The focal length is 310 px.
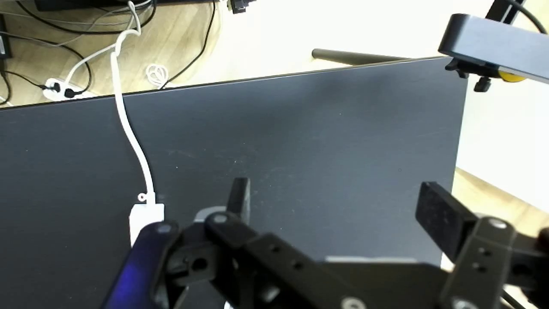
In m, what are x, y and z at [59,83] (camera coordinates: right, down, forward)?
(-0.818, -0.276, 1.188)

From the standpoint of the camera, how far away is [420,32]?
1484mm

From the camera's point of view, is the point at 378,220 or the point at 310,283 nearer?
the point at 310,283

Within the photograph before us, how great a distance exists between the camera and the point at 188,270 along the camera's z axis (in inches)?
4.43

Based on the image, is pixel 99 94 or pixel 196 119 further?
pixel 99 94

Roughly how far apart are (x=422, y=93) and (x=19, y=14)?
4.386 ft

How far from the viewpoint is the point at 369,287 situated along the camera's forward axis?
0.085m

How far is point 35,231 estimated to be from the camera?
52.0 cm

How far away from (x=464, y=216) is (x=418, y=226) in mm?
642

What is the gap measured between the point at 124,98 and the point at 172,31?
0.888 metres

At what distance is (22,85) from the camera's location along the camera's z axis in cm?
117.8

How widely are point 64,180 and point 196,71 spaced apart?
0.911 meters

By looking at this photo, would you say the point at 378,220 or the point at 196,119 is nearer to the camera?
the point at 196,119

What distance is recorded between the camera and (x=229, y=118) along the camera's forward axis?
52.8 centimetres

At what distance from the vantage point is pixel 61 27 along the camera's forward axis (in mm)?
1146

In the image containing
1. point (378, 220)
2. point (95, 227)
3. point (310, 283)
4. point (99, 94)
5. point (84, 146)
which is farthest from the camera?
point (99, 94)

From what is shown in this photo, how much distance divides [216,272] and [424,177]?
640 mm

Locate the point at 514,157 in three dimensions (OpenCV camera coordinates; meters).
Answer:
(0.931, 0.004, 1.230)

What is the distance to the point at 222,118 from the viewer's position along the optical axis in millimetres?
526

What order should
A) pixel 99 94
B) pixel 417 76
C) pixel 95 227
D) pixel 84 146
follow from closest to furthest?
1. pixel 84 146
2. pixel 95 227
3. pixel 417 76
4. pixel 99 94

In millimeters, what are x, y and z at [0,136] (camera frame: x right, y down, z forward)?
(-404, -29, 461)

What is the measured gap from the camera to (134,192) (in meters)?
0.534

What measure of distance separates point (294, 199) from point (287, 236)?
83mm
